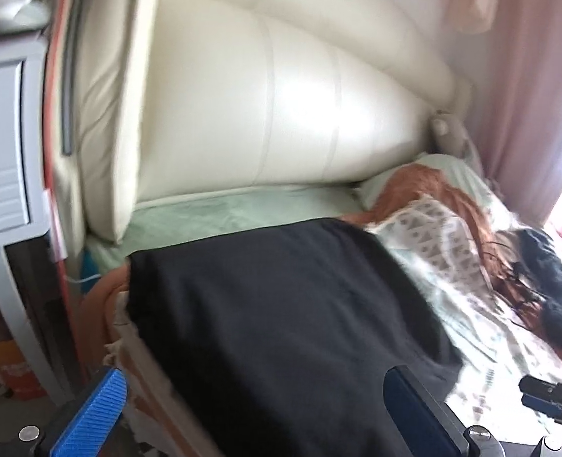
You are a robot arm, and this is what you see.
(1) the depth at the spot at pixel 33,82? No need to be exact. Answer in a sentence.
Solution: The estimated depth of the spot at pixel 33,82 from the camera is 6 in.
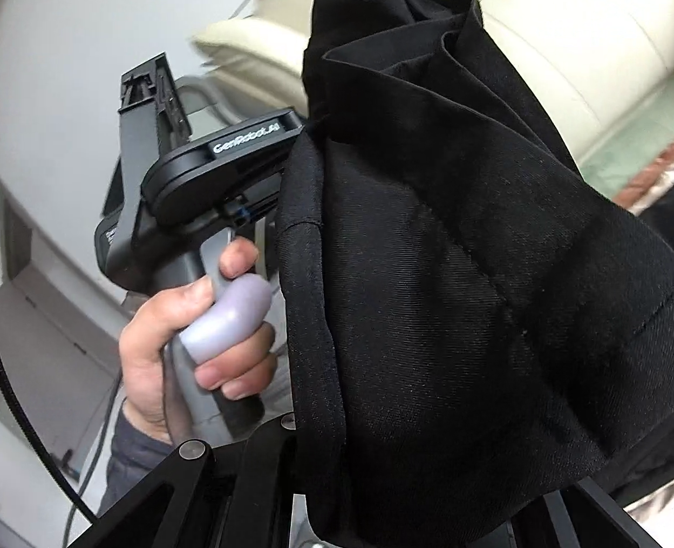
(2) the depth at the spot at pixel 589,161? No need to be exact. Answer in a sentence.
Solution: The estimated depth of the spot at pixel 589,161 from the camera is 18 in.
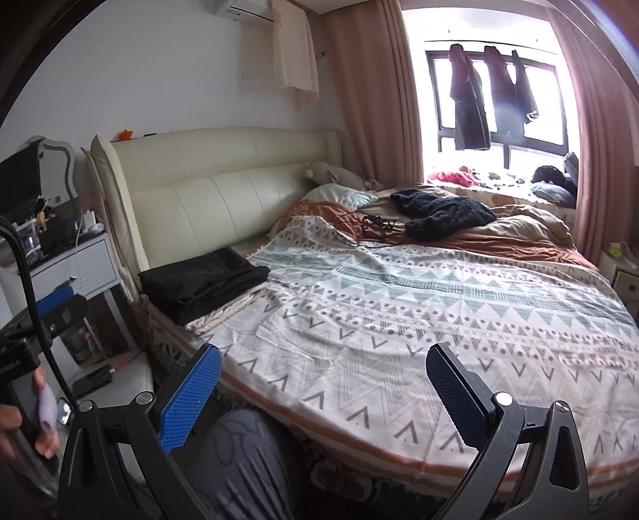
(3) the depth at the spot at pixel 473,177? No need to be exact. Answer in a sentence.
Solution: The estimated depth of the spot at pixel 473,177 from the camera is 65 in.
